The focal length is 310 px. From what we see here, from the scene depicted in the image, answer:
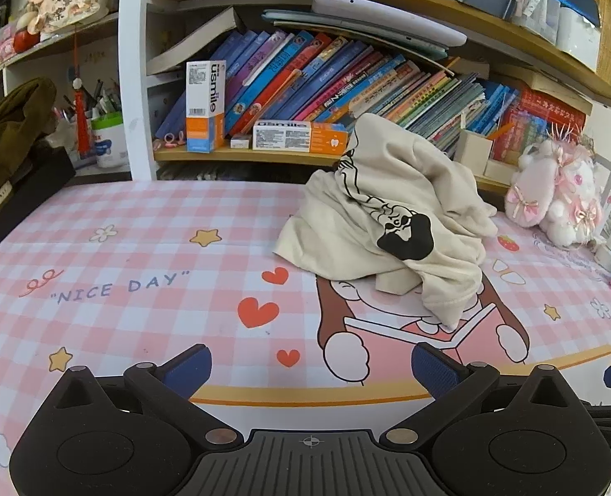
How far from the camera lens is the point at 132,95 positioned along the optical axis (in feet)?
1.202

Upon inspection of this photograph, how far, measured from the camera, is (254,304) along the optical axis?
0.245 metres

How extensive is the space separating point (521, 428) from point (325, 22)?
49.1cm

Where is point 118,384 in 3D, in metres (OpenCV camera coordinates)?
(-0.057, 0.040, 0.075)

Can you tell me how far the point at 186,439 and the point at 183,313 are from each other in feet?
0.619

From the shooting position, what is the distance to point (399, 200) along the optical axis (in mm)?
275

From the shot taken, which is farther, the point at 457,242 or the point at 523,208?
the point at 523,208

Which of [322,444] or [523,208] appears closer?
[322,444]

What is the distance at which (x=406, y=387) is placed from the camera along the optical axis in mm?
195

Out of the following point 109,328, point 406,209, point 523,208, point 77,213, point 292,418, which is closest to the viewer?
point 292,418

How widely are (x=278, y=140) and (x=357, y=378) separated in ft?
1.194

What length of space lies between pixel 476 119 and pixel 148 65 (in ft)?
1.837

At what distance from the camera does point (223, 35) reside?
40.5cm

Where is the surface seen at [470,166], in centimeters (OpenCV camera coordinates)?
(28.7, -14.8, 47.5)

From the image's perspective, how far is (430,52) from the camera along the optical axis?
1.219ft

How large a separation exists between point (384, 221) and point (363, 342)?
10.4 cm

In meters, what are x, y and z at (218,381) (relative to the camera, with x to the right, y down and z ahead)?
(-0.058, 0.087, 0.184)

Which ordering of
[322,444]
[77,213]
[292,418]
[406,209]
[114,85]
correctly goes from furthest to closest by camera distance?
[114,85]
[77,213]
[406,209]
[292,418]
[322,444]

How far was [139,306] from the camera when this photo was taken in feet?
0.753

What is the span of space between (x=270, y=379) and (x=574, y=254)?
52.7 cm

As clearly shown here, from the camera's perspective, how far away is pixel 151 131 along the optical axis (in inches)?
18.09

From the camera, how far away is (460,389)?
0.071 meters

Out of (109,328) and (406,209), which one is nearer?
(109,328)
